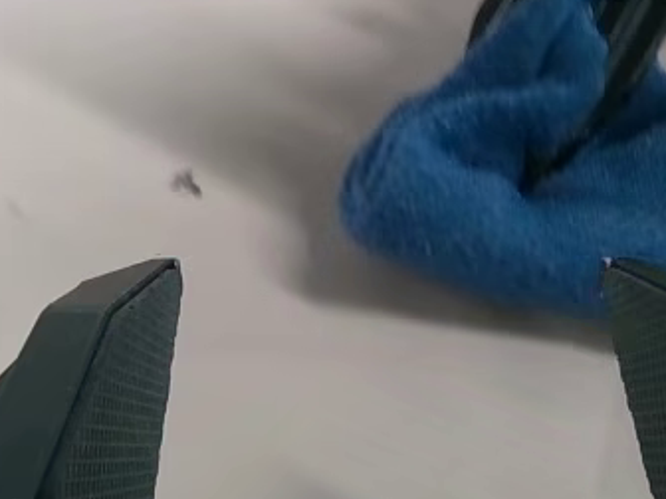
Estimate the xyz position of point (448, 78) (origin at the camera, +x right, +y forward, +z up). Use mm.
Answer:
(26, 174, 38)

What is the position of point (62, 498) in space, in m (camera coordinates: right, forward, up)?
(-0.022, 0.063, -0.020)

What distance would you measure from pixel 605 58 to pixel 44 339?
0.143m

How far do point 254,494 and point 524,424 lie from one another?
50 mm

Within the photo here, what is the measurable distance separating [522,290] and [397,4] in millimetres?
114

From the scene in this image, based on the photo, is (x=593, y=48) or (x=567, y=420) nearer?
(x=567, y=420)

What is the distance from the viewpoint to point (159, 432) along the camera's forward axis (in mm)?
96

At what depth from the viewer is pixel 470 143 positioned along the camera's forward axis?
0.540 ft

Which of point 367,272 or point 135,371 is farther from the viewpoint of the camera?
point 367,272

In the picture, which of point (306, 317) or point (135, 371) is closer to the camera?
point (135, 371)

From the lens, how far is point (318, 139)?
18.3cm

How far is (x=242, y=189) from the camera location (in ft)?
0.551

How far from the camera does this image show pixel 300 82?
19.8 cm

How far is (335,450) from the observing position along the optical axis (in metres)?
0.128

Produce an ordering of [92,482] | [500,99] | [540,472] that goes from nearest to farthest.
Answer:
1. [92,482]
2. [540,472]
3. [500,99]

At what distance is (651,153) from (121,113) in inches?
4.74

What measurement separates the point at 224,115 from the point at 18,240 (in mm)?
58

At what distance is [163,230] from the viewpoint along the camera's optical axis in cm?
15.6

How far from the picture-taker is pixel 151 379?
3.63 inches

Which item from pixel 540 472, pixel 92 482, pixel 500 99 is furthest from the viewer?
pixel 500 99

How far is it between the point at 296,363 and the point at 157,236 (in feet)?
0.130

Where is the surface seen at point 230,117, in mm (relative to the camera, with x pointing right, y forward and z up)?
(-24, 184, 31)

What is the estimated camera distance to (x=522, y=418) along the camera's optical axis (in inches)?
5.51
